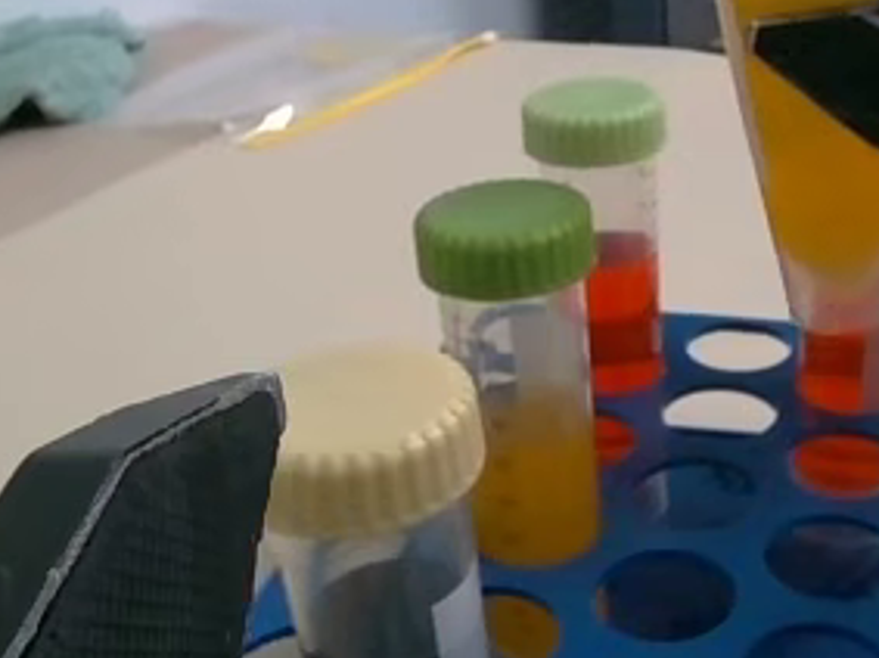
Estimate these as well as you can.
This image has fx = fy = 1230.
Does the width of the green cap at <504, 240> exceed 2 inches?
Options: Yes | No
No
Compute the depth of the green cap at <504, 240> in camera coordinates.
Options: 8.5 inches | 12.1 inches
8.5 inches
